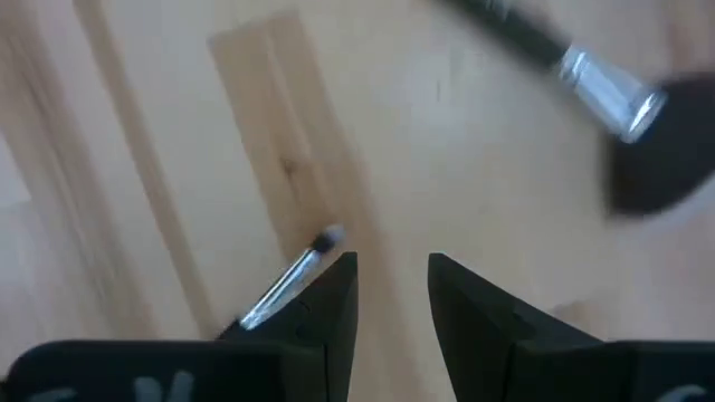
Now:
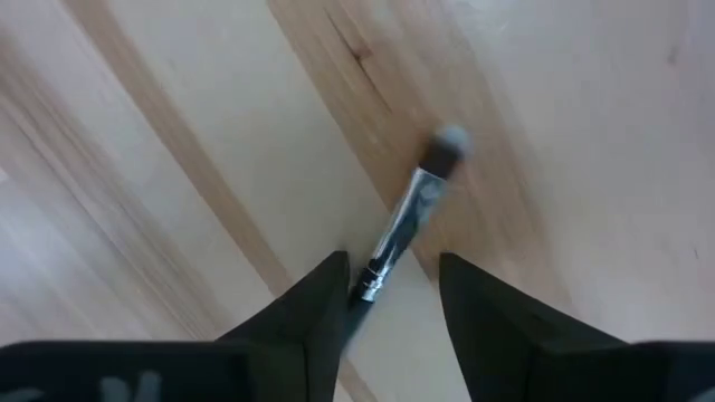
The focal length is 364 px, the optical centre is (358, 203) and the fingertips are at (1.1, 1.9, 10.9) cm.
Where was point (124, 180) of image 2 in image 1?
[113, 220]
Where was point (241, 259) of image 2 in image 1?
[180, 291]
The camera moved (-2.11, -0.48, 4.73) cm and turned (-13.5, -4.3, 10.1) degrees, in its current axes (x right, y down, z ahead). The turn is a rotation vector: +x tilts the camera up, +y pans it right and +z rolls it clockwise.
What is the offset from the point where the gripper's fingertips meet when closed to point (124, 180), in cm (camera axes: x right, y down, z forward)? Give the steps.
Match in image 1: (113, 220)
Lens distortion: small
With the camera's turn undone = (113, 220) rotated by (13.5, 4.3, -10.1) degrees = (149, 174)
Parallax in x = 149 - 124 = 25 px
Pixels from centre = 149 - 358 = -209 px
Depth = (focal length * move right - pixels from centre * move ahead) / parallax = (364 * (-2.11) - (-209) * 4.73) / 25 = (-768.04 - (-988.57)) / 25 = 220.53 / 25 = 8.8 cm
Right of the camera = (x - centre x) * depth / focal length = (124 - 358) * 8.8 / 364 = -5.7 cm
Down from the camera = (y - centre y) * depth / focal length = (180 - 203) * 8.8 / 364 = -0.6 cm
From the fingertips = (right, down, depth) - fingertips = (-5.7, -0.6, 8.8) - (1.1, 1.9, 10.9) = (-6.8, -2.5, -2.1) cm
If I closed now, would that point be between the fingertips? no
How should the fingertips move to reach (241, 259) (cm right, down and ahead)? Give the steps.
Match in image 1: (180, 291)
Lens distortion: small
With the camera's turn undone = (180, 291) rotated by (13.5, 4.3, -10.1) degrees = (228, 228)
Parallax in y = 228 - 259 = -31 px
Pixels from centre = 228 - 203 = 25 px
Depth = (focal length * move down - pixels from centre * move ahead) / parallax = (364 * (-0.48) - 25 * 4.73) / (-31) = (-174.72 - 118.25) / (-31) = -292.97 / (-31) = 9.5 cm
Right of the camera = (x - centre x) * depth / focal length = (241 - 358) * 9.5 / 364 = -3.1 cm
Down from the camera = (y - centre y) * depth / focal length = (259 - 203) * 9.5 / 364 = 1.5 cm
From the fingertips = (right, down, depth) - fingertips = (-3.1, 1.5, 9.5) - (1.1, 1.9, 10.9) = (-4.2, -0.4, -1.4) cm
If I closed now, would that point be between the fingertips? maybe
